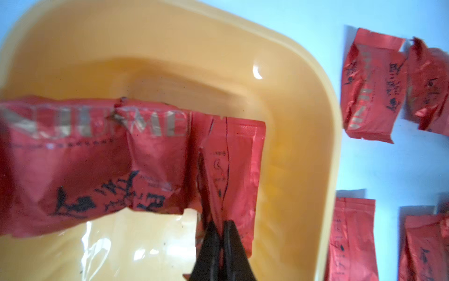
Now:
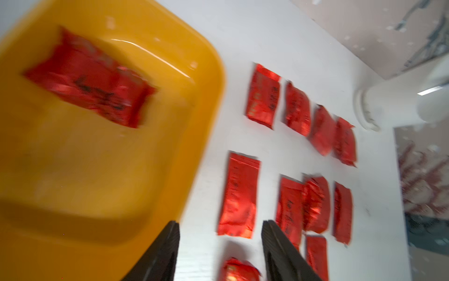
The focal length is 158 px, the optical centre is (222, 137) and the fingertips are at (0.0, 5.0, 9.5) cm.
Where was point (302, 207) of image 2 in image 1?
[444, 250]
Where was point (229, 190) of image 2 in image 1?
[332, 259]
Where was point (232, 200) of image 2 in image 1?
[339, 273]
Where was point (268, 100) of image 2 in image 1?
[385, 95]
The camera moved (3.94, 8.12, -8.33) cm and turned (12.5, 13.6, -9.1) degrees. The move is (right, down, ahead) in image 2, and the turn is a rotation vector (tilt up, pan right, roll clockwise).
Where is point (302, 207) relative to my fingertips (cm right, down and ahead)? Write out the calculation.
Same point in image 1: (444, 250)
Lens distortion: small
With the camera's turn undone = (444, 250) rotated by (-12.5, -13.6, 9.1) degrees = (369, 303)
Disparity in y = 303 - 207 = 96 px
Pixels from centre = 303 - 137 = 166 px
Depth = (focal length * move down - pixels from centre * move ahead) / disparity = (158 * 8.12 - 166 * (-8.33)) / 96 = (1282.96 - (-1382.78)) / 96 = 2665.74 / 96 = 27.8 cm
Right of the camera ~ 14.3 cm
Down from the camera ~ 11.5 cm
Offset = (right, down, depth) - fingertips = (14.3, 11.5, 27.8) - (0.0, 5.0, 9.5) = (14.3, 6.5, 18.3) cm
Is that point where the fingertips would close? no
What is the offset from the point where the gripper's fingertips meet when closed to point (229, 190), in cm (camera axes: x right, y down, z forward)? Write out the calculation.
Same point in image 1: (332, 259)
Lens distortion: small
With the camera's turn undone = (332, 259) rotated by (-12.5, -13.6, 9.1) degrees = (277, 320)
Disparity in y = 320 - 190 = 130 px
Pixels from centre = 320 - 137 = 183 px
Depth = (focal length * move down - pixels from centre * move ahead) / disparity = (158 * 8.12 - 183 * (-8.33)) / 130 = (1282.96 - (-1524.39)) / 130 = 2807.35 / 130 = 21.6 cm
Right of the camera ~ 1.0 cm
Down from the camera ~ 6.8 cm
Offset = (right, down, depth) - fingertips = (1.0, 6.8, 21.6) - (0.0, 5.0, 9.5) = (1.0, 1.8, 12.1) cm
Is that point where the fingertips would close? no
